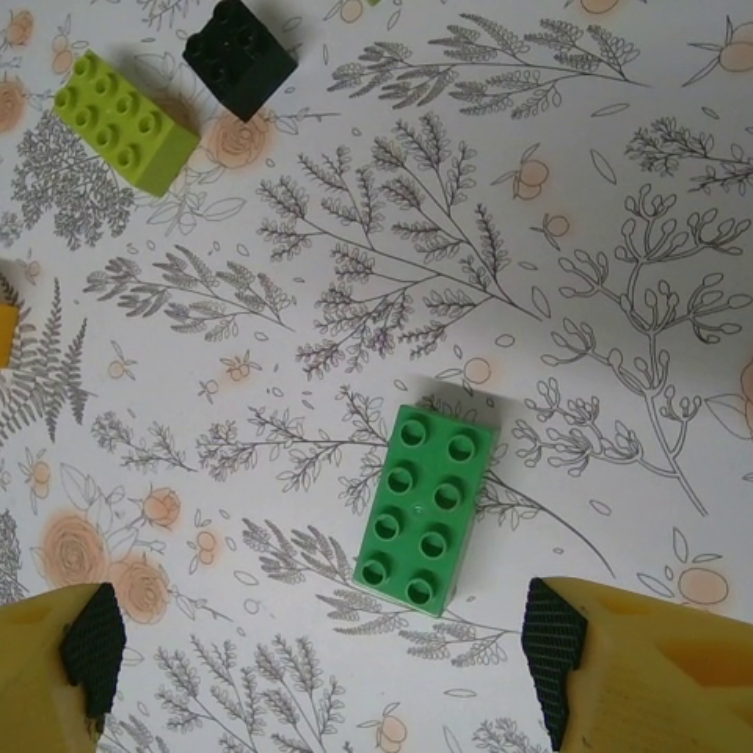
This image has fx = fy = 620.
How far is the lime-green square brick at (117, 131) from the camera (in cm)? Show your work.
Real size ≈ 3.1 cm
Opposite edges: (99, 154), (145, 96)
Size in pixels = √((145 − 99)² + (154 − 96)²) = 74 px
Depth = focal length × real size ÷ size in pixels = 620 × 3.1 ÷ 74 = 26.0 cm
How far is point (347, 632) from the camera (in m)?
0.229
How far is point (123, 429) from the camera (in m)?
0.275
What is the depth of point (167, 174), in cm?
26.3
